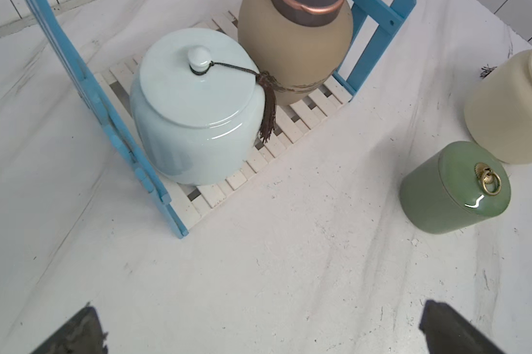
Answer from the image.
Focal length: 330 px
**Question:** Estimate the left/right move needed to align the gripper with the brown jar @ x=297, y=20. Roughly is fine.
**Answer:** right 0.04 m

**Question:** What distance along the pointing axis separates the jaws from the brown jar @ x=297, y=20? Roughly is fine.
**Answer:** 0.25 m

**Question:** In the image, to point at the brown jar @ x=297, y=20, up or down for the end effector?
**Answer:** up

